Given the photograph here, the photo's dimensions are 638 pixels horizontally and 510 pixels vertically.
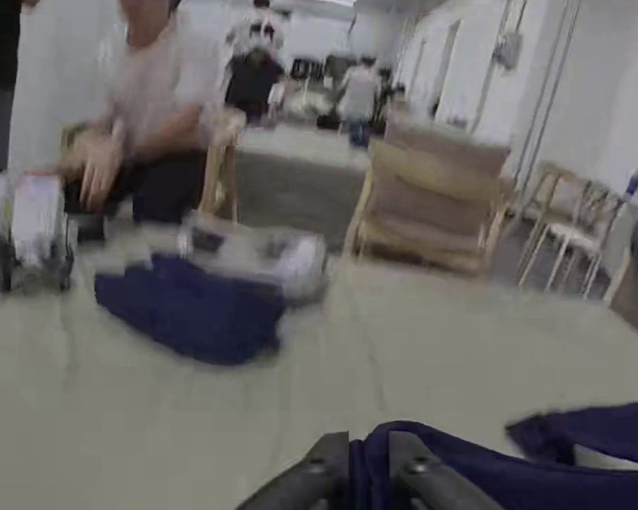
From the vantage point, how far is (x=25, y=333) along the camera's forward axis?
0.528m

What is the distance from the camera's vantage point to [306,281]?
728mm

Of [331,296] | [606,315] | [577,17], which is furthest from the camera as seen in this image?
[577,17]

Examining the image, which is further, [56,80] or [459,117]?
[459,117]

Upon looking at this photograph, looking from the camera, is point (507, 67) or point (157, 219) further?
point (507, 67)

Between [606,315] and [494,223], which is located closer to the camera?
[606,315]

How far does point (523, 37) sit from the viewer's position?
3156 mm

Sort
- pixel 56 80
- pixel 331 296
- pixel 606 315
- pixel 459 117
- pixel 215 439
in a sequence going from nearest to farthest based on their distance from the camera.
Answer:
pixel 215 439, pixel 331 296, pixel 606 315, pixel 56 80, pixel 459 117

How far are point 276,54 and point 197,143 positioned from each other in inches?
92.46

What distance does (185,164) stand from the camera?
1.128 m

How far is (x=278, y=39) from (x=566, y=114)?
8.799 ft

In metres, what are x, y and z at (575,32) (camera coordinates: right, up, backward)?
(2.281, 2.128, -2.740)

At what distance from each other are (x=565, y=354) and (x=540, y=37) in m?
3.401

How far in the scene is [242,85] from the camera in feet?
9.942

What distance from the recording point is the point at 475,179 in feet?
3.822

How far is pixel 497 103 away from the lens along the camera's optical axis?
3.647 m

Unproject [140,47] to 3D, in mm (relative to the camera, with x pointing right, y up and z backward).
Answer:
(-516, 584, -955)

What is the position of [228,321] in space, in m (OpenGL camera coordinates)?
(-0.137, -0.098, -0.574)

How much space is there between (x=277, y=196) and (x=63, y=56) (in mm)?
1896

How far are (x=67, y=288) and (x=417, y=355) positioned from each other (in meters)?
0.667

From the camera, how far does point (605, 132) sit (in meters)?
2.690

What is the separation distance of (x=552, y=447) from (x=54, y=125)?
308.1 centimetres

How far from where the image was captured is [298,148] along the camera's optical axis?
7.004ft
